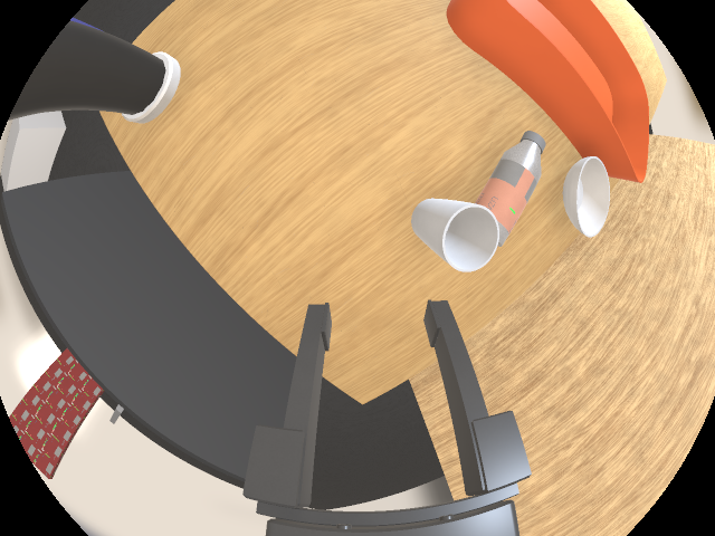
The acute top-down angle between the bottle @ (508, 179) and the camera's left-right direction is 58 deg.
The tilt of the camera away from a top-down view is 22 deg.
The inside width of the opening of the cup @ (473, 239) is 2in.
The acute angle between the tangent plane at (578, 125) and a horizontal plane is 90 deg.
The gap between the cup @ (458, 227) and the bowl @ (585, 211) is 7in.
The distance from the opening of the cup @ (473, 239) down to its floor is 3in.
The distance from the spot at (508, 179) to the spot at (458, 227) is 3in.
